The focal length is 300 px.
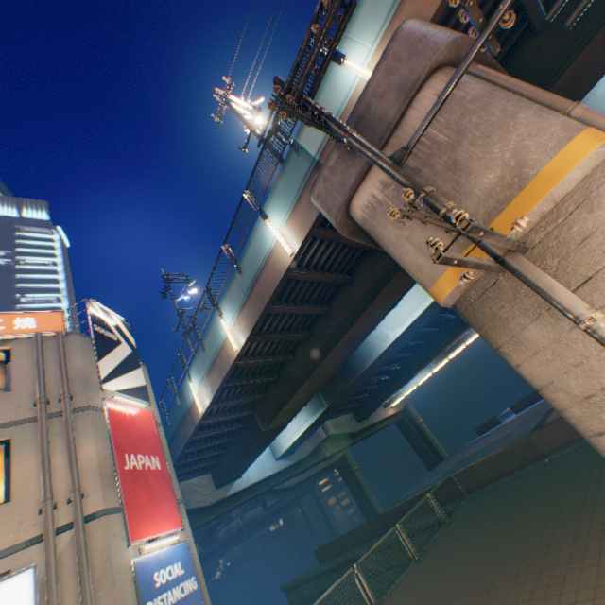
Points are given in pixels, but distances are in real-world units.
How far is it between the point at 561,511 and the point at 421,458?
117ft

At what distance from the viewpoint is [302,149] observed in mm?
9367

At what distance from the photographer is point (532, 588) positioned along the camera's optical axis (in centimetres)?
555

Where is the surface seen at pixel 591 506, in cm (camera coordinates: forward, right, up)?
(683, 652, -460)

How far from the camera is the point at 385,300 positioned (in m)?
12.3

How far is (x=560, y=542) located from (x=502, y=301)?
18.5 ft

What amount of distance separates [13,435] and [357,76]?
13.0 m

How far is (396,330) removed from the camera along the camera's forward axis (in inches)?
669

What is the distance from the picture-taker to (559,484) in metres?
8.96

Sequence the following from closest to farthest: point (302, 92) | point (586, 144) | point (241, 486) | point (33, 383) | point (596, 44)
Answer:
point (586, 144) < point (302, 92) < point (596, 44) < point (33, 383) < point (241, 486)

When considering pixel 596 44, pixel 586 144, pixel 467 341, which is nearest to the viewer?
pixel 586 144

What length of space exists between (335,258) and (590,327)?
8921 mm

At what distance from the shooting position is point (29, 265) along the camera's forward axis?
43906 mm

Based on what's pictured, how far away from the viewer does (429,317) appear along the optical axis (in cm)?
1733

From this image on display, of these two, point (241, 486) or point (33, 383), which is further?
point (241, 486)

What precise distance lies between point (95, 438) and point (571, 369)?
11202 mm

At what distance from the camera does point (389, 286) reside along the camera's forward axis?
456 inches

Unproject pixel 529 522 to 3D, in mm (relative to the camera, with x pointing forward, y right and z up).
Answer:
(7953, 5977, -5778)

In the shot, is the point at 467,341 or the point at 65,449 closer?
the point at 65,449

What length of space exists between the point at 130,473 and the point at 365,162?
10.9 m

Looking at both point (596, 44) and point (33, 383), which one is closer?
point (596, 44)

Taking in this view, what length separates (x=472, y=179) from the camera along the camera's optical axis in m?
5.19

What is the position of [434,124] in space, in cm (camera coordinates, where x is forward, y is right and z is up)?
(564, 246, 332)
